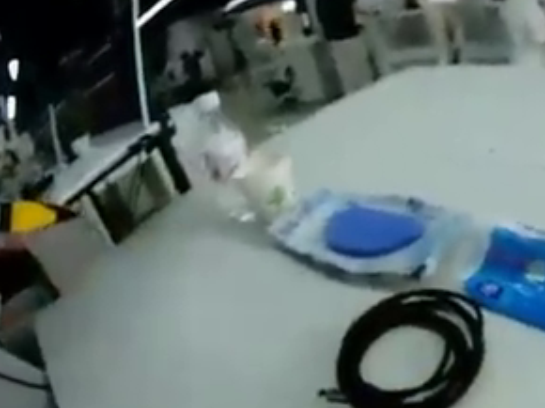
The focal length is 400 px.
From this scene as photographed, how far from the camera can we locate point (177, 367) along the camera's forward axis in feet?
1.117

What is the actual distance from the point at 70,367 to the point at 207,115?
350 mm

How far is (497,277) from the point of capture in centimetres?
26.9

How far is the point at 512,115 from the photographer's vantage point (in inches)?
22.51

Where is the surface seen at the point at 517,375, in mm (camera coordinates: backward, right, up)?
(-198, 150, -107)

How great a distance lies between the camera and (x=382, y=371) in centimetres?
24.9

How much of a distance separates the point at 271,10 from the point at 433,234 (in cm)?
450.8

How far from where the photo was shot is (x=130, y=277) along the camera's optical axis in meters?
0.547

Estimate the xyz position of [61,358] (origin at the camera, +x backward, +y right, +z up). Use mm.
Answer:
(-447, -294, -178)

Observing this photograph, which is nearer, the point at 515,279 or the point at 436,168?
the point at 515,279

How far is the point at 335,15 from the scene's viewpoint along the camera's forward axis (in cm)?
331.2

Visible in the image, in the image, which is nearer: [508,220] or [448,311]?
[448,311]

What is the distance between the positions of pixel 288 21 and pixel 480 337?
4.536 m

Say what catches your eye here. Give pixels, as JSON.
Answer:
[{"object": "cable", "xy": [410, 352]}]

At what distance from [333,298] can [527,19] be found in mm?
2425

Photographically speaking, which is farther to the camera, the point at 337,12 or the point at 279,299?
the point at 337,12

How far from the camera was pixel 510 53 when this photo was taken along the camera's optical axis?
2.027 meters

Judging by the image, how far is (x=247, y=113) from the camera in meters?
4.379
